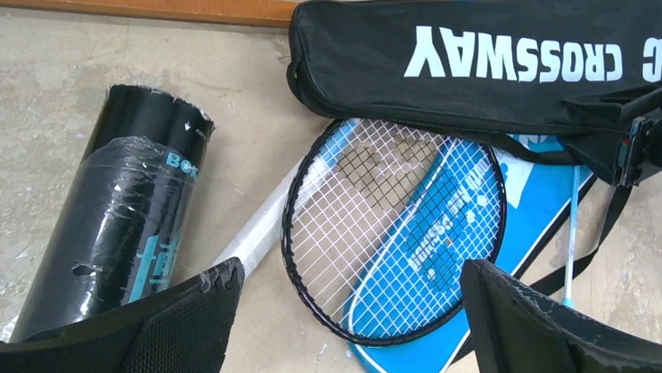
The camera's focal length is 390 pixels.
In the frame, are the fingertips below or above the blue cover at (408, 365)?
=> In the frame, the fingertips are above the blue cover at (408, 365).
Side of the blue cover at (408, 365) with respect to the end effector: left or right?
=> right
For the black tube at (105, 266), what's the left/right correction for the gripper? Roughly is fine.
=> Should be 6 inches to the left.
